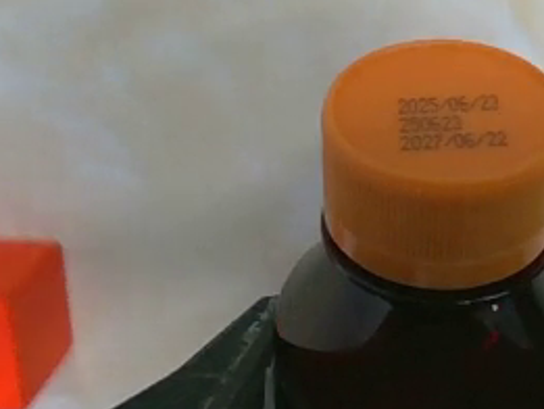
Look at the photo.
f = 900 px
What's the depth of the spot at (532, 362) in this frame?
108 mm, roughly.
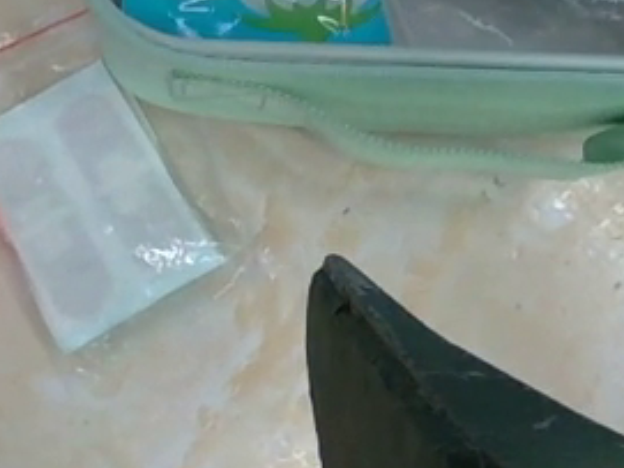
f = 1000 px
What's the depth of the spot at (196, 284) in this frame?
365 mm, roughly.
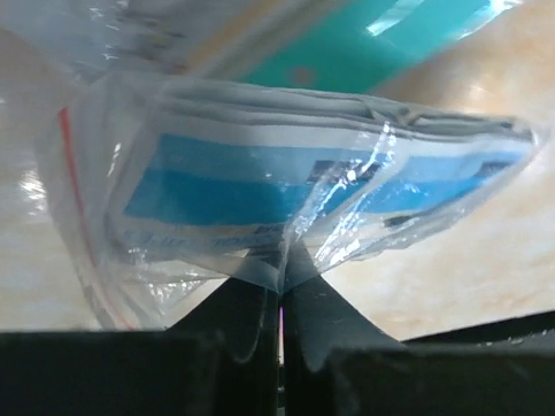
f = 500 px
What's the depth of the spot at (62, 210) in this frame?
138 mm, roughly.
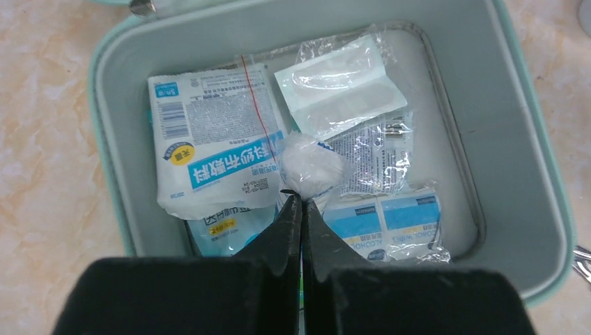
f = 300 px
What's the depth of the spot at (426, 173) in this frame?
253 mm, roughly.
